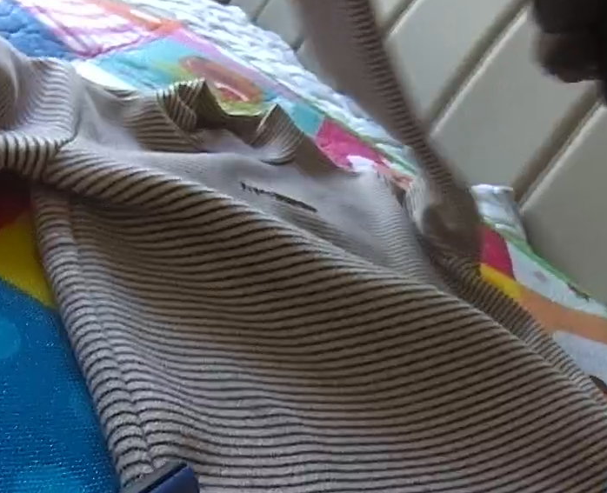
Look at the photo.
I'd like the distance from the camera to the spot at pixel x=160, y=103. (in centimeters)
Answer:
36.2 centimetres.
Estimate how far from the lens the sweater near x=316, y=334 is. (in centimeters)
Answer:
23.4 centimetres.
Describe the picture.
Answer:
A beige garment with dark stripes lies spread over brightly coloured fabric, with a pale grooved panel behind it.
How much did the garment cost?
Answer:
I can't tell the garment's price from the photo.
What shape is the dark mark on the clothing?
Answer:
It is a thin, narrow line.
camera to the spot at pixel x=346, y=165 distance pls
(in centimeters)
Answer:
56.1 centimetres.
